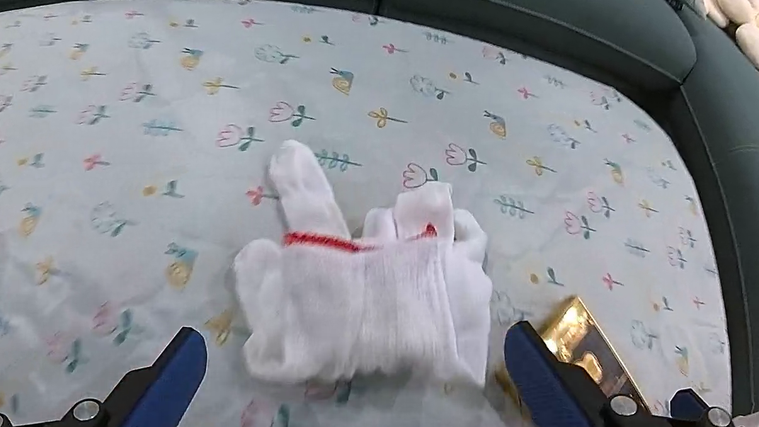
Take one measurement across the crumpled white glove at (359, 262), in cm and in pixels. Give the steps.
Physical size: about 10.3 cm
Edges: (233, 262), (483, 263)
Apparent size = sqrt((483 - 233)^2 + (263 - 262)^2) = 250 px
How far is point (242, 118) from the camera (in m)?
0.197
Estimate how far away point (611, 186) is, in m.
0.217
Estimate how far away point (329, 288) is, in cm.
12.4
